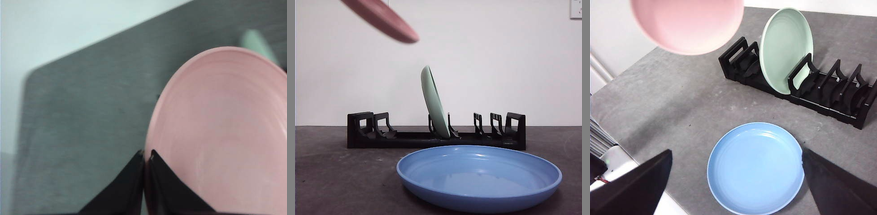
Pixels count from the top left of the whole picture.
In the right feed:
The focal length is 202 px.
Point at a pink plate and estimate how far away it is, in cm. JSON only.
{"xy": [686, 22], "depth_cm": 37.4}
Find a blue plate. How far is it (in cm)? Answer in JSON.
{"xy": [756, 165], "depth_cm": 42.5}
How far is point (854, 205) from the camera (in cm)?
7.6
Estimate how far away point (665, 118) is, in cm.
59.8
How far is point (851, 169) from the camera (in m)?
0.380
